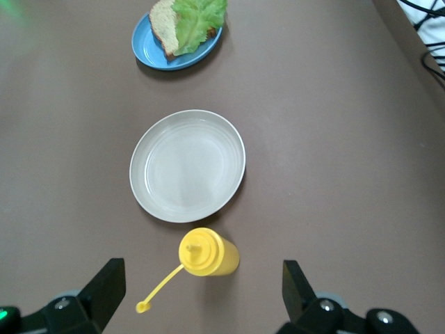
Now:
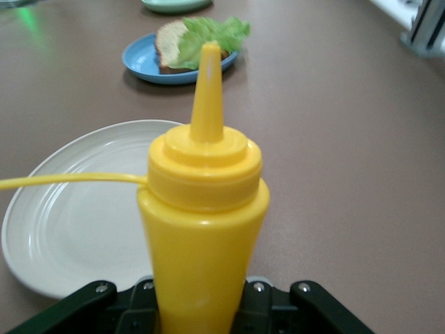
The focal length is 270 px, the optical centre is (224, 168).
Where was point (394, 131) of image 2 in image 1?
[341, 79]
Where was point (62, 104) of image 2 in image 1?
[107, 103]
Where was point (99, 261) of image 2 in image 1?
[189, 202]
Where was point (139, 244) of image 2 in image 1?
[205, 189]
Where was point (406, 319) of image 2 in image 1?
[338, 194]
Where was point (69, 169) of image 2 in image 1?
[146, 155]
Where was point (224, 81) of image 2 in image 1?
[217, 54]
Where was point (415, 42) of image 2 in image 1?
out of view
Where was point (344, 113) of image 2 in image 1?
[308, 70]
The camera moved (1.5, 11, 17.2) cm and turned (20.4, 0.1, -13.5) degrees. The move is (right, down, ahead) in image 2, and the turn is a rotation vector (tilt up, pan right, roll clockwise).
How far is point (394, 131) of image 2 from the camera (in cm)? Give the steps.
In image 1: (341, 79)
Lens distortion: small
Corrected for the turn = (341, 79) rotated by (-20.4, -0.1, 13.5) degrees = (342, 206)
Parallax in y = 206 − 131 = 75 px
Pixels from centre = 206 − 168 = 38 px
Depth = (focal length × move down − pixels from centre × move ahead) / parallax = (270 × 11 − 38 × 17.2) / 75 = (2970 − 653.6) / 75 = 2316.4 / 75 = 30.9 cm
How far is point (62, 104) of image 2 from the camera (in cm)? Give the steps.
In image 1: (107, 103)
Lens distortion: small
Corrected for the turn = (107, 103) rotated by (-20.4, -0.1, 13.5) degrees = (117, 175)
Parallax in y = 175 − 104 = 71 px
Pixels from centre = 175 − 168 = 7 px
Depth = (focal length × move down − pixels from centre × move ahead) / parallax = (270 × 11 − 7 × 17.2) / 71 = (2970 − 120.4) / 71 = 2849.6 / 71 = 40.1 cm
